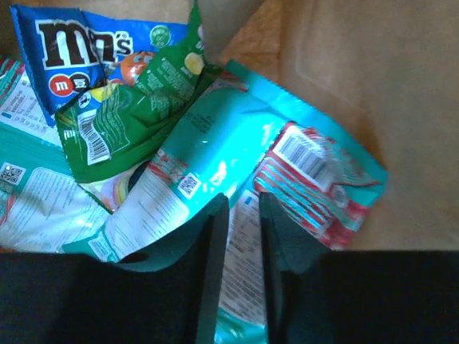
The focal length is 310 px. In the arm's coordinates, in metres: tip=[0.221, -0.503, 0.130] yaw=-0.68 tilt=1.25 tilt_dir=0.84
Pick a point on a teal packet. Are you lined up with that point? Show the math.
Teal packet: pixel (46, 212)
Spot straight below the gripper: (239, 206)
Error right in the picture: about -0.113 m
Error up in the picture: about 0.003 m
Picture right, in the arm's axes = (cos(yaw), sin(yaw)) = (cos(-0.68), sin(-0.68)) = (0.778, -0.629)
Picture up, in the arm's axes = (-sin(yaw), cos(yaw)) = (0.629, 0.778)
Move = error right * picture right + error up * picture up = -0.113 * (0.778, -0.629) + 0.003 * (0.629, 0.778) = (-0.086, 0.073) m
Target = tip + move = (0.221, -0.503) + (-0.086, 0.073) = (0.135, -0.430) m
Length of the move = sqrt((-0.086)^2 + 0.073^2) = 0.113 m
Lined up (within 0.02 m)? 0.113 >= 0.02, so no
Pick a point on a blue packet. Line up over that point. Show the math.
Blue packet: pixel (73, 48)
Spot straight below the gripper: (239, 206)
Error right in the picture: about -0.101 m
Error up in the picture: about 0.093 m
Picture right, in the arm's axes = (cos(yaw), sin(yaw)) = (cos(-0.68), sin(-0.68)) = (0.778, -0.629)
Picture up, in the arm's axes = (-sin(yaw), cos(yaw)) = (0.629, 0.778)
Move = error right * picture right + error up * picture up = -0.101 * (0.778, -0.629) + 0.093 * (0.629, 0.778) = (-0.020, 0.136) m
Target = tip + move = (0.221, -0.503) + (-0.020, 0.136) = (0.201, -0.367) m
Length of the move = sqrt((-0.020)^2 + 0.136^2) = 0.137 m
Lined up already (within 0.02 m)? 0.137 >= 0.02, so no
